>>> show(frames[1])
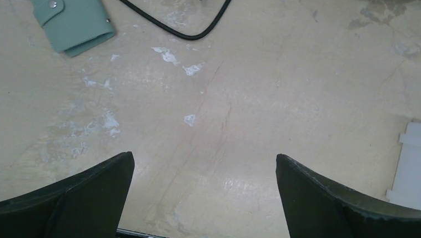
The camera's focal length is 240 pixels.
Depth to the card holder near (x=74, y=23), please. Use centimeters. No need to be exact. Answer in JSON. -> {"estimate_cm": 30}
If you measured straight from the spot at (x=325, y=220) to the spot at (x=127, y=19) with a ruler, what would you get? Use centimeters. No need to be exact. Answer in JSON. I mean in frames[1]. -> {"estimate_cm": 33}
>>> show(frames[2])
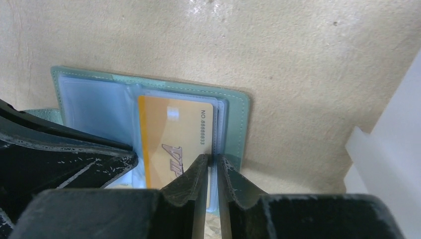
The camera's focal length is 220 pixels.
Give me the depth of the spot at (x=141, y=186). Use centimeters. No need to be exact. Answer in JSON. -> {"estimate_cm": 19}
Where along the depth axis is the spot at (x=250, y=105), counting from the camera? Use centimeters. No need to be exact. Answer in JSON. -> {"estimate_cm": 14}
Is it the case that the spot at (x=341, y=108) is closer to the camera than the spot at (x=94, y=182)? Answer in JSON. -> {"estimate": true}
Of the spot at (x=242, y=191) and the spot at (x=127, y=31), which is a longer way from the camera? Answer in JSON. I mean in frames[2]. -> {"estimate": "spot at (x=127, y=31)"}
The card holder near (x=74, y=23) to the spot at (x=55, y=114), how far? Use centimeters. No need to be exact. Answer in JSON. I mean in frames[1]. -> {"estimate_cm": 13}
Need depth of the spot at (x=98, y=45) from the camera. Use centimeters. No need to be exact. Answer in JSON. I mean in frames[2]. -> {"estimate_cm": 16}
